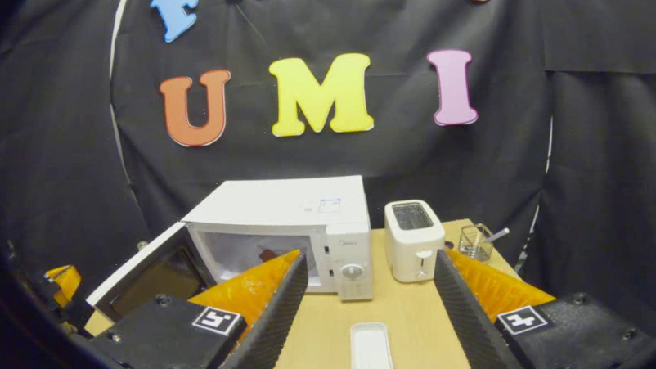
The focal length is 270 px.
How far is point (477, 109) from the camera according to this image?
0.820 m

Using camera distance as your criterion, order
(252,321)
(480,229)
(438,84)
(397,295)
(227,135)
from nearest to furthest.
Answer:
(252,321)
(397,295)
(480,229)
(438,84)
(227,135)

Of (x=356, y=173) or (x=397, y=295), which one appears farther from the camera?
(x=356, y=173)

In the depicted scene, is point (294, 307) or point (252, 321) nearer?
point (252, 321)

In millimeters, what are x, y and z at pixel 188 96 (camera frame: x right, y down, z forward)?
(-567, -369, 874)

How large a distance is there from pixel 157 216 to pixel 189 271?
0.767 metres

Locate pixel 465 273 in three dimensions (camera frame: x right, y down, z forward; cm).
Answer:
(6.7, 5.3, 11.1)

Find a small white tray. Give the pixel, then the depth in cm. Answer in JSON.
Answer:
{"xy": [371, 348], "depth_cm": 43.0}

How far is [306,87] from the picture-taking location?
2.881ft

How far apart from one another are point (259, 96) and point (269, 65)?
0.139 metres

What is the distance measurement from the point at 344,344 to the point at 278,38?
1057 millimetres

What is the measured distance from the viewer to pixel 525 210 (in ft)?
3.119

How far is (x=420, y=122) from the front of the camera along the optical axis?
86.7 cm

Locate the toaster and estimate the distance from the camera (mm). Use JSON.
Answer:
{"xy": [413, 239], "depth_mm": 585}

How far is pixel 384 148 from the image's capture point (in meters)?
0.922

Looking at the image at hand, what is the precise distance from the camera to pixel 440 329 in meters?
0.457

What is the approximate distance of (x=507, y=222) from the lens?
0.980 m

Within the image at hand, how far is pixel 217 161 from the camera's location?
3.188 feet

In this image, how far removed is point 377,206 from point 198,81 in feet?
2.947
